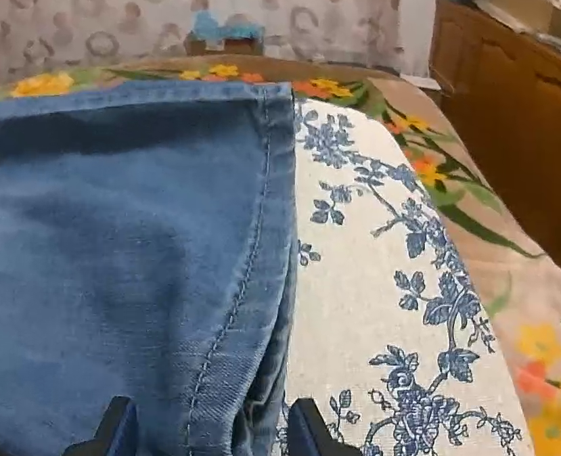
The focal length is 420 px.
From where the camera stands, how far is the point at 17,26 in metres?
1.564

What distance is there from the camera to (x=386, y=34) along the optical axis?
1798mm

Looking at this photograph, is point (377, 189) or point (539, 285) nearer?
point (377, 189)

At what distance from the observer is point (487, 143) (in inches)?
59.83

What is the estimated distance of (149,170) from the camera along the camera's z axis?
18.7 centimetres

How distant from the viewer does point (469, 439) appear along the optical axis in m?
0.118

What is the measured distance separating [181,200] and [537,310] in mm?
545

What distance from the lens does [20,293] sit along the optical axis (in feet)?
0.436

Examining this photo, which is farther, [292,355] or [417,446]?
[292,355]

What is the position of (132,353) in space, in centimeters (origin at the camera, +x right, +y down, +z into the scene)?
(-4.5, 3.8, 11.7)

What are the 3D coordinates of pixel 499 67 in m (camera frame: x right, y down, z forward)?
(0.843, -0.634, 1.347)

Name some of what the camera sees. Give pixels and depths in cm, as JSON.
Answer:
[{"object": "flowered blanket", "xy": [553, 367], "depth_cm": 43.3}]

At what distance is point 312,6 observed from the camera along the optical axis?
1715 millimetres

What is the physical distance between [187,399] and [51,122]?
0.561 ft

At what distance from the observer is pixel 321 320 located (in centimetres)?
15.3

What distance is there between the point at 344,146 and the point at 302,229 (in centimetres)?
8.7

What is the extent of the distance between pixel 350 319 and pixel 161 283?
0.072m

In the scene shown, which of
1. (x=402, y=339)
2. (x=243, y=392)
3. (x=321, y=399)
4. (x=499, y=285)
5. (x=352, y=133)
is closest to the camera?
(x=243, y=392)
